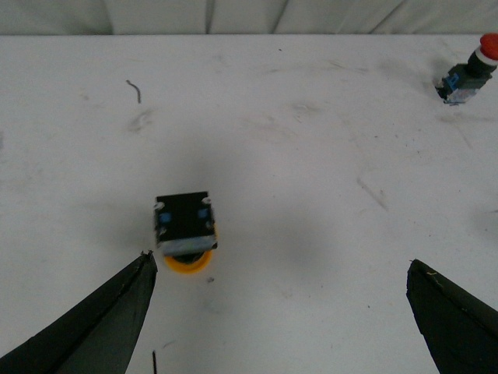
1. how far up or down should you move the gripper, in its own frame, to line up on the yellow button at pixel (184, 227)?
Down 4.0 centimetres
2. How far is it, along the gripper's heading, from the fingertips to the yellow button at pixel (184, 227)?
7.0 centimetres
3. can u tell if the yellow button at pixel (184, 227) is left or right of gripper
Left
